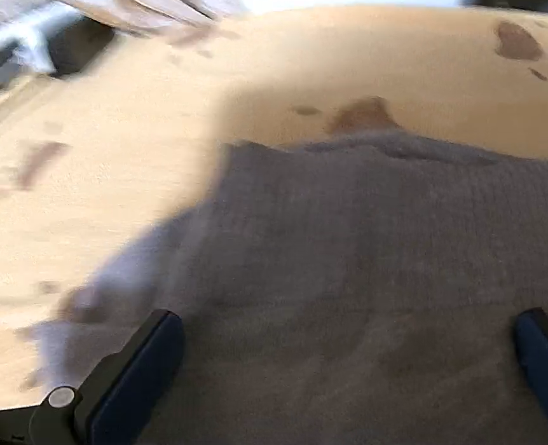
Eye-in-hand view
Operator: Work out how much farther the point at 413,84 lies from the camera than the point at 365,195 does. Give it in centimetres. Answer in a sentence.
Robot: From the viewpoint, the point at 413,84 is farther than the point at 365,195 by approximately 5.4 cm.
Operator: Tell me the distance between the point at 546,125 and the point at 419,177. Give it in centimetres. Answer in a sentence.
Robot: Measured point to point, the point at 546,125 and the point at 419,177 are 9.0 cm apart.
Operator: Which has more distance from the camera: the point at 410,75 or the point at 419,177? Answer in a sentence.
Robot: Seen from the camera, of the point at 419,177 and the point at 410,75 the further one is the point at 410,75.
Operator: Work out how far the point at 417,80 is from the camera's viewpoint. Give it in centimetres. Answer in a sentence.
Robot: The point at 417,80 has a depth from the camera of 19.7 cm.
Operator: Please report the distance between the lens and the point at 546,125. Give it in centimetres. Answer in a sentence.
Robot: The camera is separated from the point at 546,125 by 16.0 cm.
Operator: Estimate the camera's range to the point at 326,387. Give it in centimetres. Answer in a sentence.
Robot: In this image, the depth of the point at 326,387 is roughly 10.1 cm.
